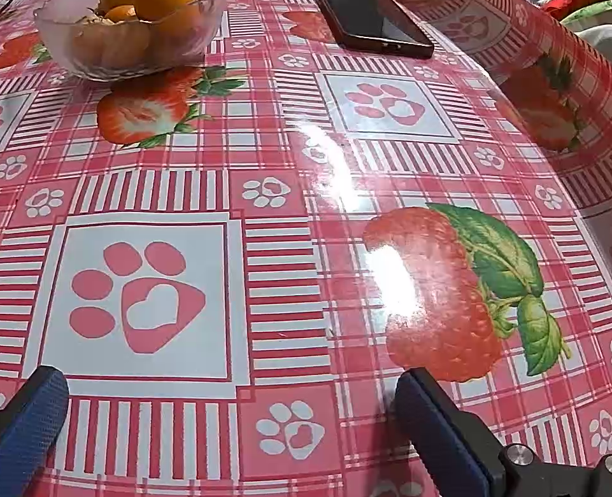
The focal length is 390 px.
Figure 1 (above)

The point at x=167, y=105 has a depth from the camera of 19.1 centimetres.
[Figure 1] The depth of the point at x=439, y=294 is 14.3 centimetres.
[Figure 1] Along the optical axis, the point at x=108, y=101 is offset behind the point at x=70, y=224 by 5.5 centimetres.
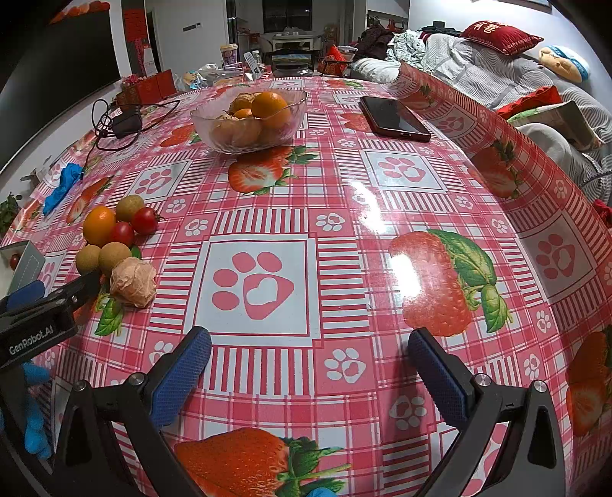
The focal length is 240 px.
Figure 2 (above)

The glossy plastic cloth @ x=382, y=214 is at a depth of 16.5 centimetres.
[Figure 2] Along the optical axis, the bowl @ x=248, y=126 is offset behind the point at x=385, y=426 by 9.3 centimetres.
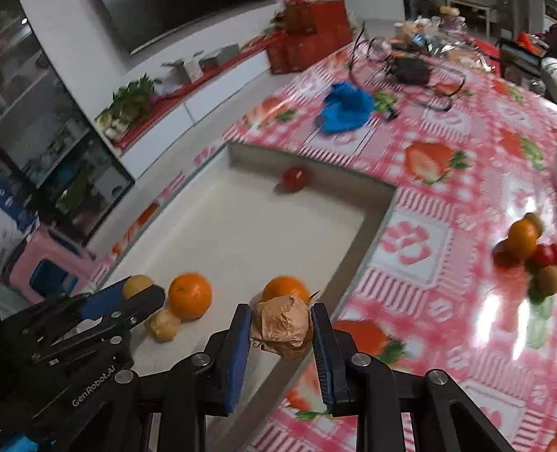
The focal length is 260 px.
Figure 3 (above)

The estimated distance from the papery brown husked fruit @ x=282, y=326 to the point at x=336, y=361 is 3.5 centimetres.
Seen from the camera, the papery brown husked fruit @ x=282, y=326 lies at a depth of 10.5 centimetres.
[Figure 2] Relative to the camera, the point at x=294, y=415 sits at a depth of 9.1 centimetres.
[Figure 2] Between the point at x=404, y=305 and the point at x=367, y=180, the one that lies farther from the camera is the point at x=367, y=180.
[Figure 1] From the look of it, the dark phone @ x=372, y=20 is 28.6 centimetres from the camera.
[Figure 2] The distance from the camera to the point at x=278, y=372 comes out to 10.3 centimetres.
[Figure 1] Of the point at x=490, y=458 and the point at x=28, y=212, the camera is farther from the point at x=28, y=212.
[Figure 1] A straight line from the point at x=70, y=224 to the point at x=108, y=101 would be 9.4 centimetres long.
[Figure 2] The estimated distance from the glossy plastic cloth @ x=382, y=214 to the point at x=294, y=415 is 14.2 centimetres.
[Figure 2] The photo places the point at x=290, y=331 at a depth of 11.5 centimetres.
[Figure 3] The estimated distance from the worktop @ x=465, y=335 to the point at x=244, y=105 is 182.7 centimetres.
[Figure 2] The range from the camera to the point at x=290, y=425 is 8.8 centimetres.
